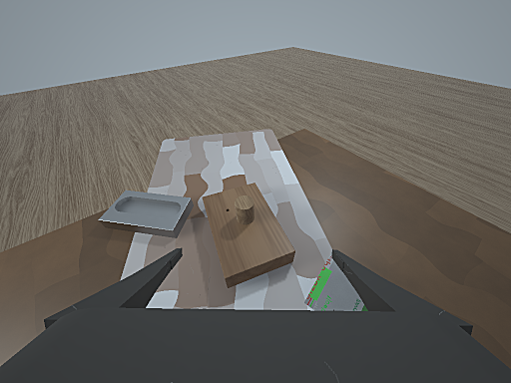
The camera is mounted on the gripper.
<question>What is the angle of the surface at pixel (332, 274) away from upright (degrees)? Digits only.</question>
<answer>72</answer>
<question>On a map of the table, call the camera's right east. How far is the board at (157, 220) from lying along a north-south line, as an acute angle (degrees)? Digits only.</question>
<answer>79</answer>
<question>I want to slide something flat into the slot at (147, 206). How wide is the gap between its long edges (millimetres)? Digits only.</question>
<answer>31</answer>
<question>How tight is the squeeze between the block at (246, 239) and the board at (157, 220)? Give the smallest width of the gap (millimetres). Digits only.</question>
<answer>21</answer>
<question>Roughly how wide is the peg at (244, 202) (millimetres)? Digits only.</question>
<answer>24</answer>
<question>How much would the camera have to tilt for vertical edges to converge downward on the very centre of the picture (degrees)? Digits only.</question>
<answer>46</answer>
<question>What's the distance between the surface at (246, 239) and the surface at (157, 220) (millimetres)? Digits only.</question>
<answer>130</answer>
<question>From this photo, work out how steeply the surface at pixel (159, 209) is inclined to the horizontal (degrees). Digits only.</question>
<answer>0</answer>
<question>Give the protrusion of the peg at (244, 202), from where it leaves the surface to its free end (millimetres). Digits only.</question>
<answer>30</answer>
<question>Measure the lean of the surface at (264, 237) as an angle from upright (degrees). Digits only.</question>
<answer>90</answer>
